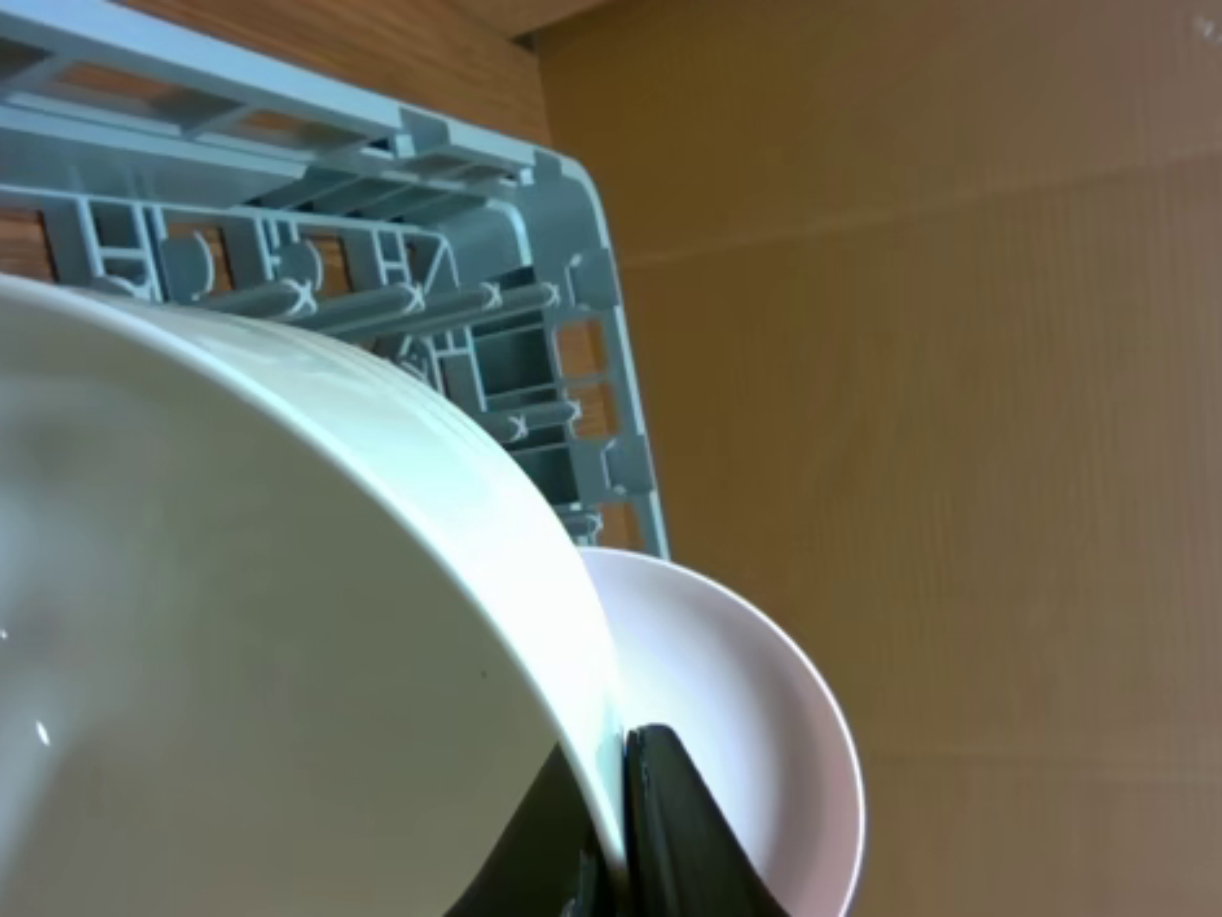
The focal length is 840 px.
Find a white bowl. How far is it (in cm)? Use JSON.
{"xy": [723, 682], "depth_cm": 28.5}
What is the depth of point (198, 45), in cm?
20.6
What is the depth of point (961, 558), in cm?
55.1
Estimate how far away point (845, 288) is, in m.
0.547
